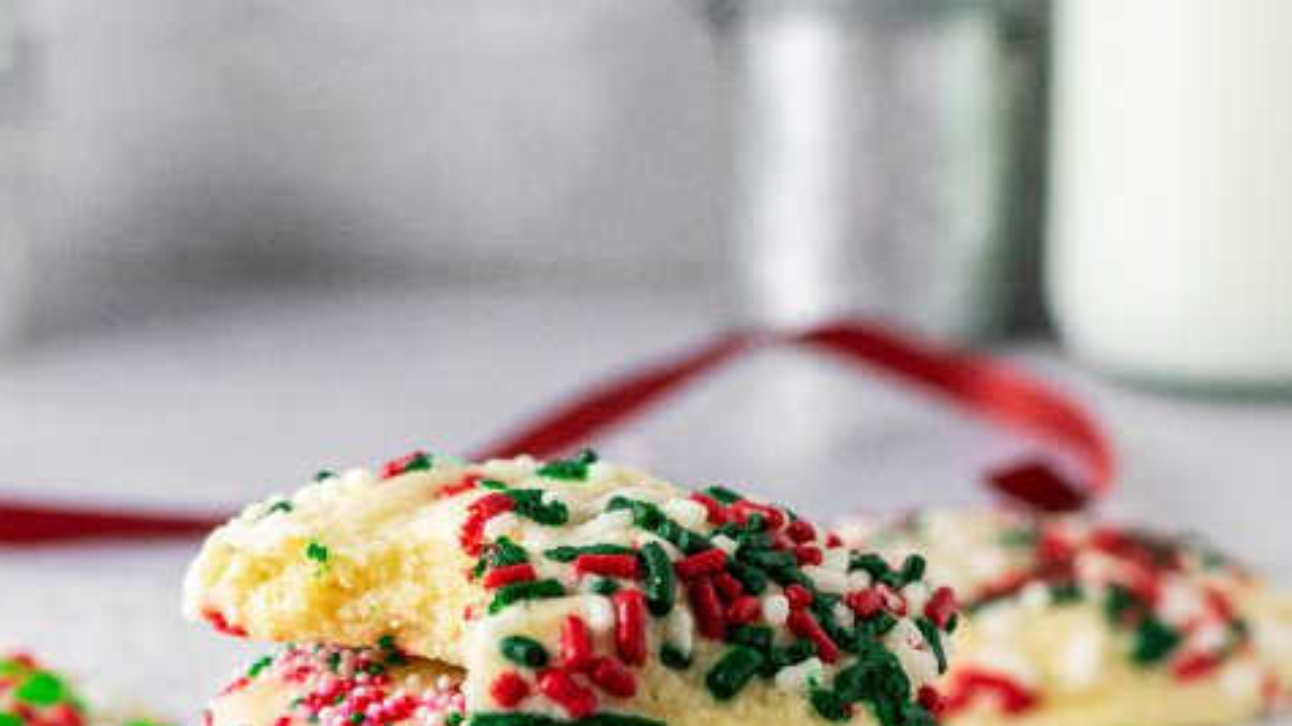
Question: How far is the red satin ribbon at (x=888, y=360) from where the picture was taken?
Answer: 27.4 in

